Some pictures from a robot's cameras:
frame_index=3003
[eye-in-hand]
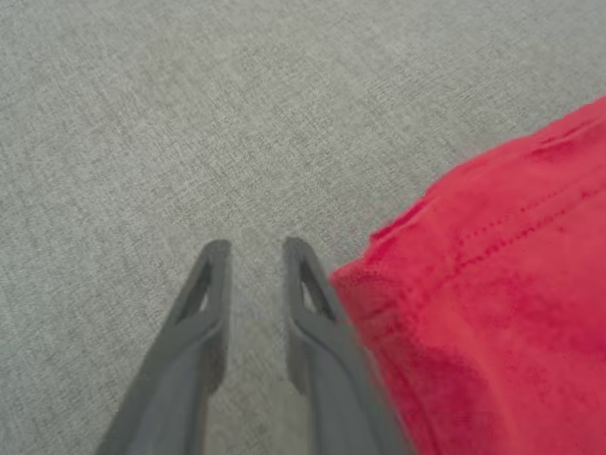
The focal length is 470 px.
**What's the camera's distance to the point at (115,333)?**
~0.149 m

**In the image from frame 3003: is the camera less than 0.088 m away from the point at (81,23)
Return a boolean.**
False

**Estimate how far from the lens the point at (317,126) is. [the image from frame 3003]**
~0.183 m

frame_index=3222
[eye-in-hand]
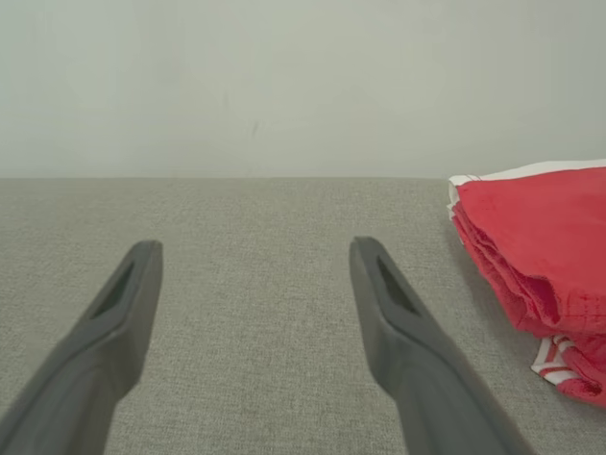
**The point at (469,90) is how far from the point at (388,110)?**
~0.095 m

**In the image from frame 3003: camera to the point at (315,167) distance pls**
~0.175 m

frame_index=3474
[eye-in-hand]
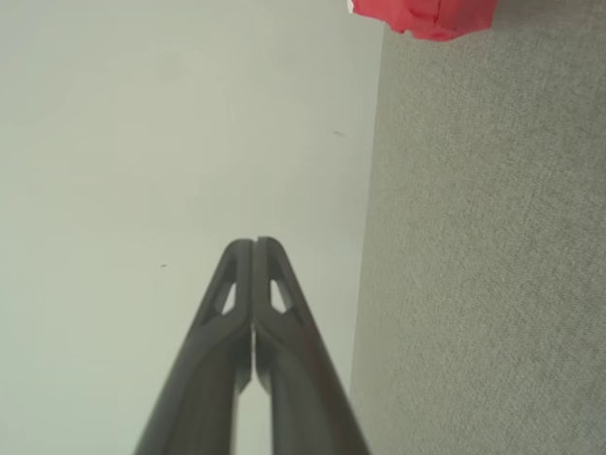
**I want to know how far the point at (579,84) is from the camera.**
~0.181 m

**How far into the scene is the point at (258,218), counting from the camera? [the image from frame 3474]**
~0.626 m

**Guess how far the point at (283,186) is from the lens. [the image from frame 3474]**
~0.613 m

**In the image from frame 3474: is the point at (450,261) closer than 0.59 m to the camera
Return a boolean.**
True

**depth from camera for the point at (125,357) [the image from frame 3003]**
~0.146 m

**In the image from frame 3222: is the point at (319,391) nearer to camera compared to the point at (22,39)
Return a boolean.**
True

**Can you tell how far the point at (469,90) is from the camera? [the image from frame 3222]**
~0.574 m

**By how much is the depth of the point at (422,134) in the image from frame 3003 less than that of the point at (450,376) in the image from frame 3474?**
0.108 m

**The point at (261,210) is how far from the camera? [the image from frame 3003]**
~0.167 m

